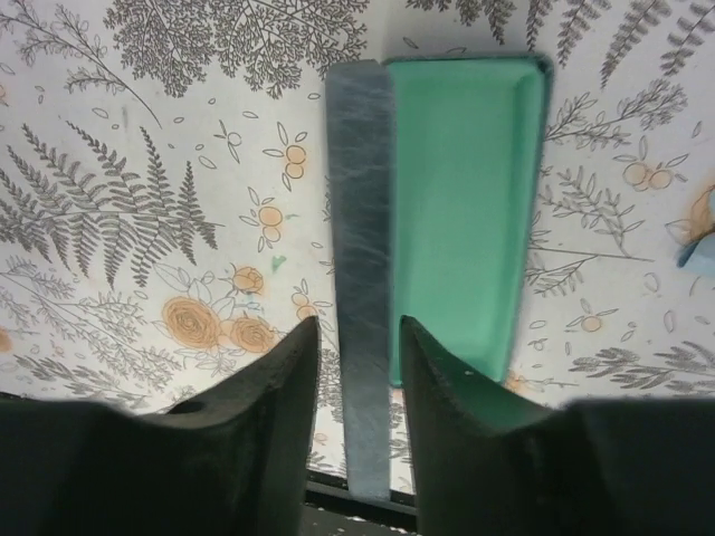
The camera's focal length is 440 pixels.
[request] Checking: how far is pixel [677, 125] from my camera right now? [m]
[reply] 0.172 m
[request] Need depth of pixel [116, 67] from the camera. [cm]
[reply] 20.7 cm
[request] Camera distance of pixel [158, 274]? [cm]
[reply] 26.3 cm
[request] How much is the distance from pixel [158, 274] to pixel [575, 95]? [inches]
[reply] 9.4 in
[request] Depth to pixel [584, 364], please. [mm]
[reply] 233 mm
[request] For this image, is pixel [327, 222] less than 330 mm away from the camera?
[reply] yep
